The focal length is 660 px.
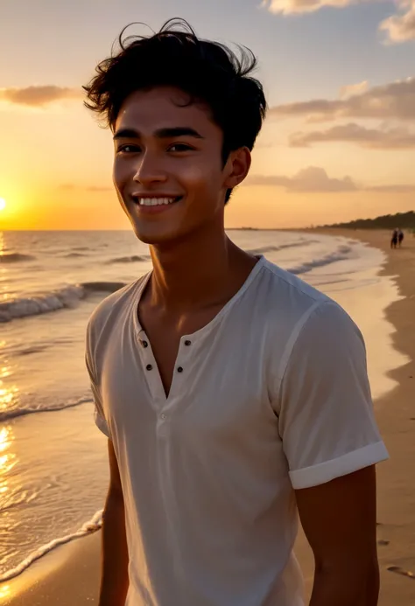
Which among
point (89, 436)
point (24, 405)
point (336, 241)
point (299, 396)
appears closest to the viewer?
point (299, 396)

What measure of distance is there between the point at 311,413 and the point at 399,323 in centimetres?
1130

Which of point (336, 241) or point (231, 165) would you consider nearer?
point (231, 165)

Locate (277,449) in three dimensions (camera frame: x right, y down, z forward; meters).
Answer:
(0.17, 0.36, 1.61)

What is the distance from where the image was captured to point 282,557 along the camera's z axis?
1.71 metres

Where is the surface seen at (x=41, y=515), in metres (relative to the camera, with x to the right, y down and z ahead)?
(-1.20, 1.54, 4.77)

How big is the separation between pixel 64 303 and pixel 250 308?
1753 centimetres

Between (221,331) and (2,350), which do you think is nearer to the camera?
(221,331)

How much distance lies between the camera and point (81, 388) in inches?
323

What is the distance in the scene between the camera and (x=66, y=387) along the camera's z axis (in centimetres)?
823

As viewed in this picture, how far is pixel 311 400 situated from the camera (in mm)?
1504

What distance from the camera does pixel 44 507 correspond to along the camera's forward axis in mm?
4887

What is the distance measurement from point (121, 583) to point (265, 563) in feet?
2.17

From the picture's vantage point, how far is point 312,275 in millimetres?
24781

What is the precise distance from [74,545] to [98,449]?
5.59ft

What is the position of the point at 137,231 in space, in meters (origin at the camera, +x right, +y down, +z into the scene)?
(-0.20, -0.20, 1.84)

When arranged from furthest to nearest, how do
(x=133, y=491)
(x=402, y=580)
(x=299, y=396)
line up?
(x=402, y=580)
(x=133, y=491)
(x=299, y=396)

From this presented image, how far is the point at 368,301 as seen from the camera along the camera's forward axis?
51.9ft

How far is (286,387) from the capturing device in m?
1.51

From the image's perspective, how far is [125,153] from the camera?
6.04ft

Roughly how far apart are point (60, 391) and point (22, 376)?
1.15 m

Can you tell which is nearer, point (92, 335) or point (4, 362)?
point (92, 335)

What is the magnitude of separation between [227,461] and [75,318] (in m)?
14.3
